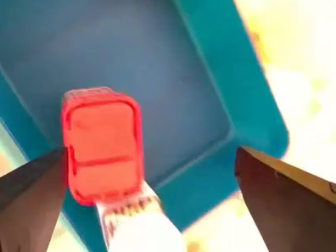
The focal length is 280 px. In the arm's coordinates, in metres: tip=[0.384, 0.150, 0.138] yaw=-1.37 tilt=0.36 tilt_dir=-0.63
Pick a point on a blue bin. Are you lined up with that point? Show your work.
Blue bin: at (109, 55)
Where the gripper would land: (120, 130)
Error right in the image ≈ 0.011 m (measured parallel to the ground, though from here the point appears left of the landing spot)
Error up in the image ≈ 0.052 m
Image right, in the arm's axes = (cos(yaw), sin(yaw)) = (cos(-1.37), sin(-1.37)) = (0.199, -0.980)
Image up, in the arm's axes = (-sin(yaw), cos(yaw)) = (0.980, 0.199)
Move = error right × image right + error up × image up = 0.011 × (0.199, -0.980) + 0.052 × (0.980, 0.199) = (0.053, 0.000) m
Goal = tip + move = (0.384, 0.150) + (0.053, 0.000) = (0.437, 0.150) m
Length of the move = √(0.053² + 0.000²) = 0.053 m
Lined up (within 0.02 m)? 0.053 ≥ 0.02, so no
